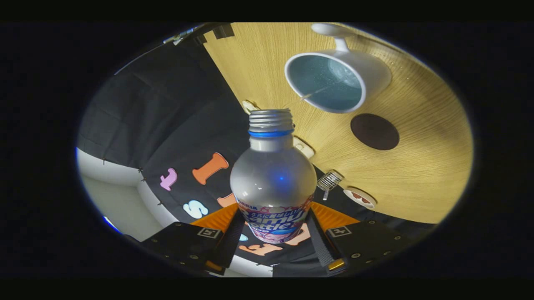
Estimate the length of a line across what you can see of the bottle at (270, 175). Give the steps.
True span ~ 6.0 cm
Edges: (232, 192), (308, 159)
Span in the image = sqrt((308 - 232)**2 + (192 - 159)**2) = 83 px
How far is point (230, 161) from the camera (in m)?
0.64
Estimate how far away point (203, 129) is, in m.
0.63
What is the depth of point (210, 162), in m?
0.64
